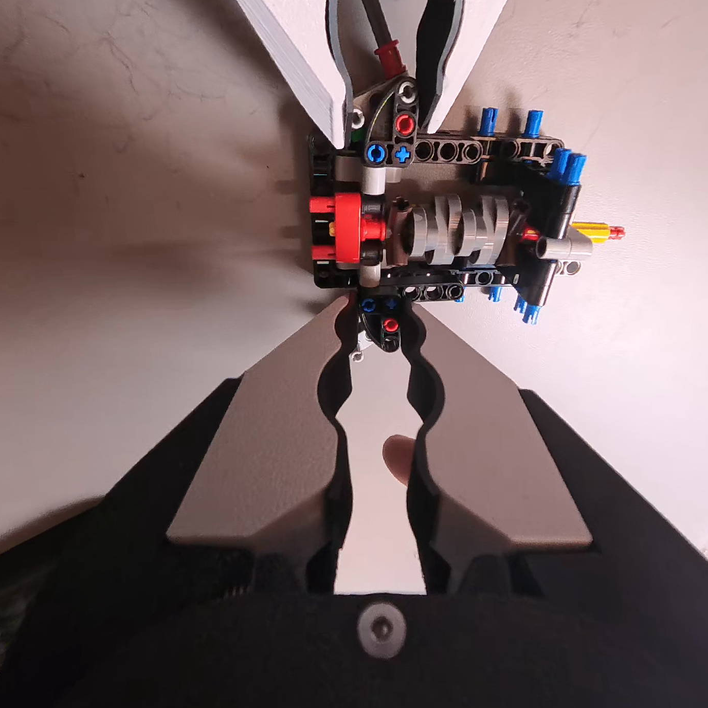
Is the point at [141, 130] at a shallower depth than the point at [35, 304]? Return a boolean.

true

How far is the point at [420, 499] from where the picture was taken? Use a full sentence.

In this image, the depth of the point at [420, 499] is roughly 75 millimetres.

Please tell me the depth of the point at [33, 198] as seen from the camera. Use a full sentence.

The distance from the camera to the point at [33, 198] is 149 millimetres.

From this vantage point, how far off is the point at [26, 554]? Use a full sentence.

The z-distance from the camera to the point at [26, 554] is 233 millimetres.

From the camera, how far is the point at [389, 315]? Use a full sentence.

From the lens, the point at [389, 315] is about 146 millimetres away.

Would you say the point at [690, 14] lies more than 50 millimetres from where the camera is? Return a boolean.

true

what's the real distance the point at [690, 14] to the point at [389, 315]
Use a full sentence.

The estimated distance from the point at [389, 315] to the point at [690, 14] is 142 millimetres.

What is the direct line distance between the point at [33, 198] and the point at [26, 554]? Use a full sentence.

A straight line from the point at [33, 198] to the point at [26, 554] would be 187 millimetres long.

